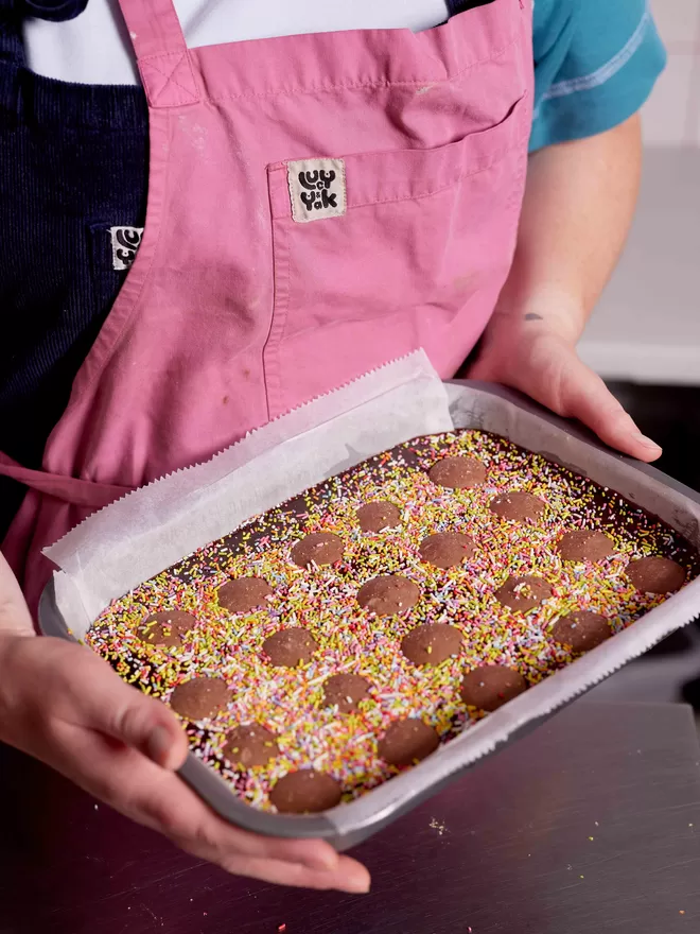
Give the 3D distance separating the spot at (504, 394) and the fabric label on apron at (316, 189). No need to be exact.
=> 0.26 m
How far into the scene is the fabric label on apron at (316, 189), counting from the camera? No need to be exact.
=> 1.05 m
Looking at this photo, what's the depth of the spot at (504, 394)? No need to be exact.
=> 1.22 m
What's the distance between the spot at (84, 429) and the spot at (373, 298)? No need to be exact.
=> 0.24 m
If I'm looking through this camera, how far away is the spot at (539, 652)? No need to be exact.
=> 1.01 m
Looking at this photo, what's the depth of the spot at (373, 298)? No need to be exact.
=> 1.12 m
